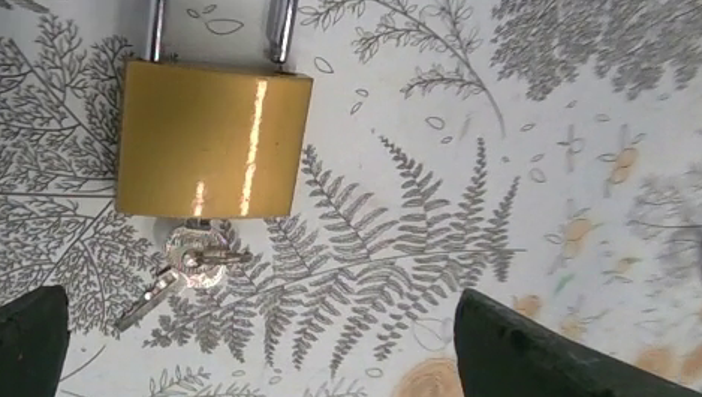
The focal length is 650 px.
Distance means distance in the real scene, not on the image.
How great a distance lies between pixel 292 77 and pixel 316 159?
0.04m

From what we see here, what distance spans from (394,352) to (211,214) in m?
0.12

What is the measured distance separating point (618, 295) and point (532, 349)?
0.25 m

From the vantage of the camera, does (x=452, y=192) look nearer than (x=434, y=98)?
No

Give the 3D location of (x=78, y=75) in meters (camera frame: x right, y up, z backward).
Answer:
(-0.078, 0.035, -0.176)

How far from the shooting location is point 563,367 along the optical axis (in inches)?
3.94

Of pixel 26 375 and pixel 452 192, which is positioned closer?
pixel 26 375

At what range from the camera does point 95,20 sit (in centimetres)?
17.3

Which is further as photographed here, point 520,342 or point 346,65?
point 346,65

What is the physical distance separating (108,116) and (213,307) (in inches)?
3.13

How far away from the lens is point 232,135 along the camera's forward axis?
184 mm

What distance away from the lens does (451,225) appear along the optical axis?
0.26m

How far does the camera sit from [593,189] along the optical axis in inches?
11.60

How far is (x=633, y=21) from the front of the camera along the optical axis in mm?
267

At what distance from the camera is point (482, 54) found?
0.24 m

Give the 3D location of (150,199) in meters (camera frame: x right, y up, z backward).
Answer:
(-0.058, 0.000, -0.182)

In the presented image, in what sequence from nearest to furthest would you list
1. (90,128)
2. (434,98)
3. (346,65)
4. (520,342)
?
(520,342) < (90,128) < (346,65) < (434,98)

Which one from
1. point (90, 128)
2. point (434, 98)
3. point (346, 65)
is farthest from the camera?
point (434, 98)

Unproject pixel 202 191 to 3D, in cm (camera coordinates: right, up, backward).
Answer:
(-4.4, 0.2, -18.6)

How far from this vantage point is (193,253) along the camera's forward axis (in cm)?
21.3

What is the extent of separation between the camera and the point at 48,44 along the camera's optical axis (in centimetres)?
16.9

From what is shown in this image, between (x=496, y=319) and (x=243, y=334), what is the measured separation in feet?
0.43

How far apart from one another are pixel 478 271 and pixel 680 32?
0.13m
